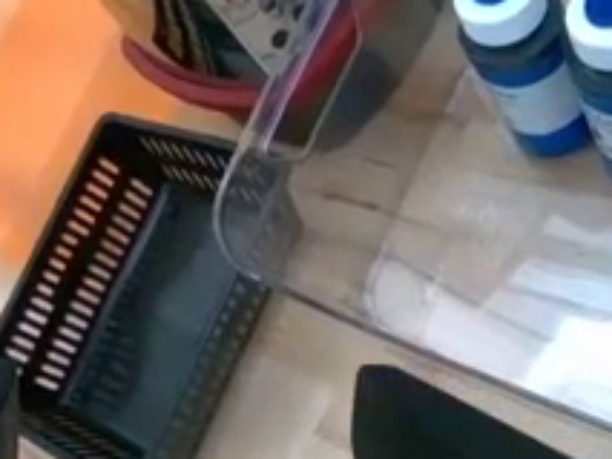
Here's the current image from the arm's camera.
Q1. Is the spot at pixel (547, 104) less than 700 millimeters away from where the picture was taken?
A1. Yes

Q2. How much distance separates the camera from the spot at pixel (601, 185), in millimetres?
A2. 396 millimeters

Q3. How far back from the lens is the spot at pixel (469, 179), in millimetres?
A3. 421 millimeters

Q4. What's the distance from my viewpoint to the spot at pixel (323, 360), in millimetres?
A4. 415 millimeters

